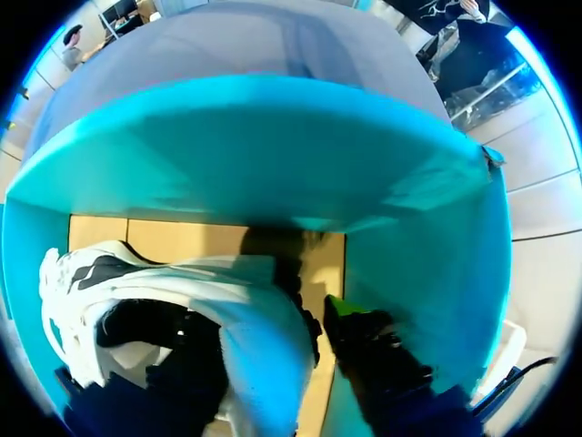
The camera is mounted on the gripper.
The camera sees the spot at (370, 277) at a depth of 11 centimeters.
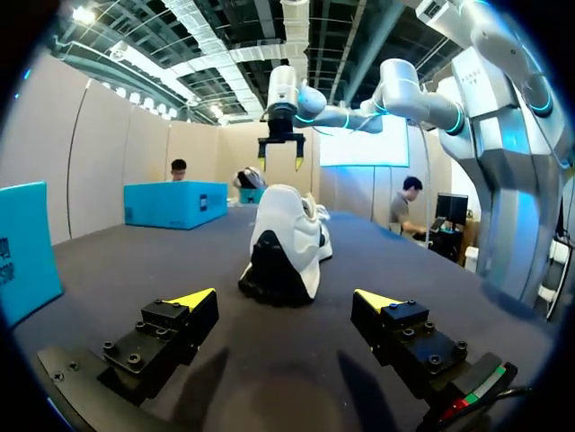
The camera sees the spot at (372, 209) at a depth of 218 centimeters.
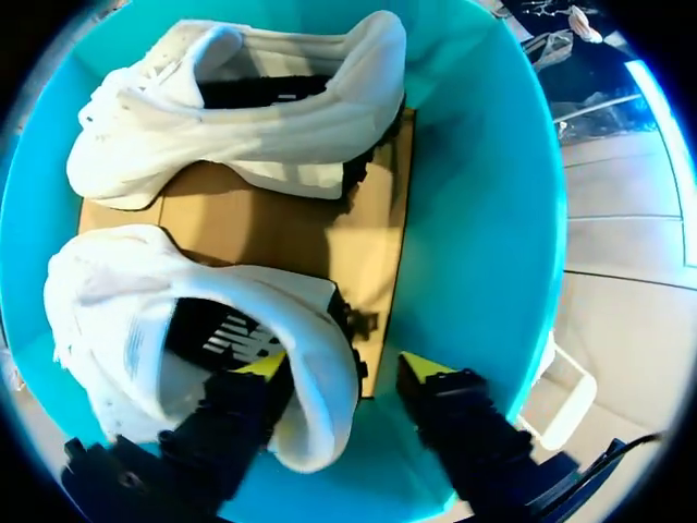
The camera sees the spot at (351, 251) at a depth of 18 centimeters.
